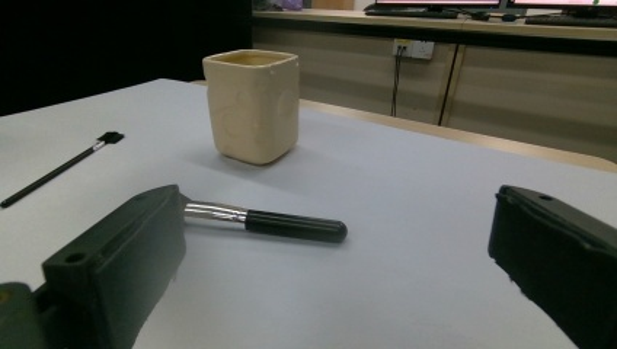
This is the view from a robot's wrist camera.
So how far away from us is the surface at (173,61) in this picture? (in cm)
102.5 cm.
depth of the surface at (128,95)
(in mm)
576 mm.
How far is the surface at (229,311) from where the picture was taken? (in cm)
19.6 cm.
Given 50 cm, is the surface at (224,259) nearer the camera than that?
Yes.
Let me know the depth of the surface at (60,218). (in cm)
27.1 cm.
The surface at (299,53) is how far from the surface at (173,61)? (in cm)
77.6 cm.
